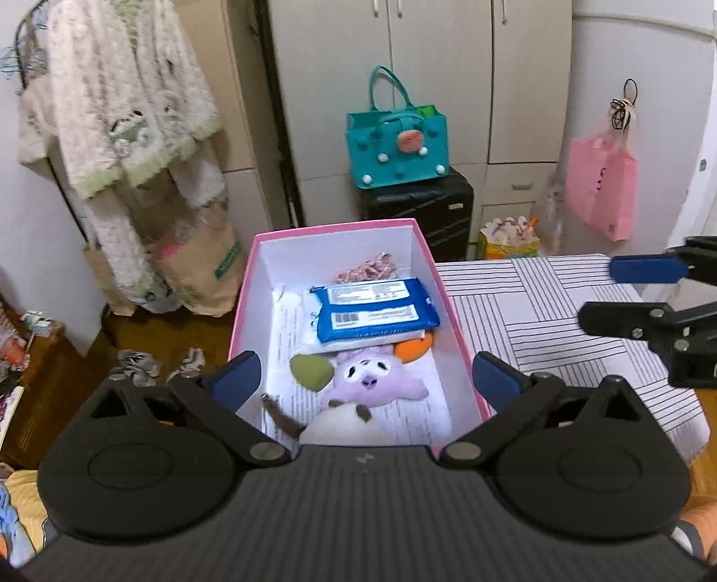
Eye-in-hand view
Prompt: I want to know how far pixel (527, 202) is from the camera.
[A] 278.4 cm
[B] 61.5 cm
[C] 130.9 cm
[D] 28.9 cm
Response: [C]

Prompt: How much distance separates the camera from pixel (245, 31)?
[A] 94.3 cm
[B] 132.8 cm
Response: [A]

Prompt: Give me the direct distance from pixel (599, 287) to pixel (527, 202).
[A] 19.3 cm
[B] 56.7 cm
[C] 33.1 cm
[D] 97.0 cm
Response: [D]

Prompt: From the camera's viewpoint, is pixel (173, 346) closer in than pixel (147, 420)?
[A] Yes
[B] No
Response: [B]

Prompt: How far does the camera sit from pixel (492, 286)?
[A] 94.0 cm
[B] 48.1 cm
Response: [B]

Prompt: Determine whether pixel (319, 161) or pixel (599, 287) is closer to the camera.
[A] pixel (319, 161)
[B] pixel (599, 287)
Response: [B]

